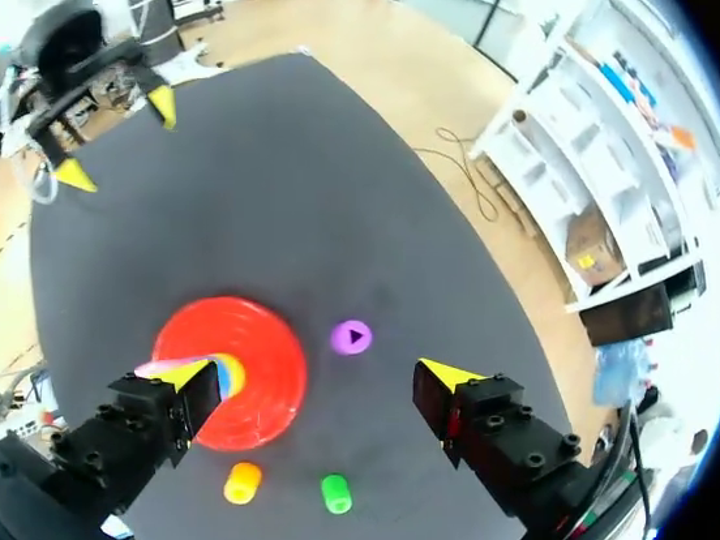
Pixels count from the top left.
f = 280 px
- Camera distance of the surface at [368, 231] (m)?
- 0.352m
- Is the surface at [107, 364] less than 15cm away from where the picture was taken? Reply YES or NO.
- NO
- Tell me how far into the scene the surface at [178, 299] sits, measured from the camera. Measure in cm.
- 27.3cm
